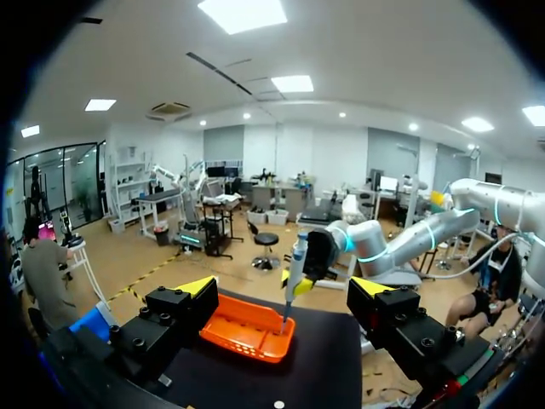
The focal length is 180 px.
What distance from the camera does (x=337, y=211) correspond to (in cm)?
198.2

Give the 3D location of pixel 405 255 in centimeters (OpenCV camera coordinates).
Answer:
(36.6, 12.3, 43.2)

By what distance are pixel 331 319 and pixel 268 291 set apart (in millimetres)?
1328

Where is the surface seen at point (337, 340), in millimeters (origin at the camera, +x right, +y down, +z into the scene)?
(178, 404, 452)

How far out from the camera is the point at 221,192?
2.620 meters

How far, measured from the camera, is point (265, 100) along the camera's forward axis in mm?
3182

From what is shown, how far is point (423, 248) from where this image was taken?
0.410 meters

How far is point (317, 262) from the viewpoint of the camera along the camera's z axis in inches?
15.87

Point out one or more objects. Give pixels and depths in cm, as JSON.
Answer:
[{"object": "pipette", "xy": [295, 271], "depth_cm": 31.8}, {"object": "bin", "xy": [247, 328], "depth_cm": 50.2}]

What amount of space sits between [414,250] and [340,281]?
1.699 metres

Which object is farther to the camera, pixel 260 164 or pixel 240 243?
pixel 260 164

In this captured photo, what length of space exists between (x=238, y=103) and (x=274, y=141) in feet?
6.327

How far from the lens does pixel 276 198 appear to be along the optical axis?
4.014 meters

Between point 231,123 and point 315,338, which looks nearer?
point 315,338

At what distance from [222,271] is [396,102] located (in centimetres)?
392.0

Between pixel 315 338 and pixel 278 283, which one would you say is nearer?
pixel 315 338

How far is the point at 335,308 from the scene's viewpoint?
4.954ft

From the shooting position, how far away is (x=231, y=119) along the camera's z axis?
4393mm
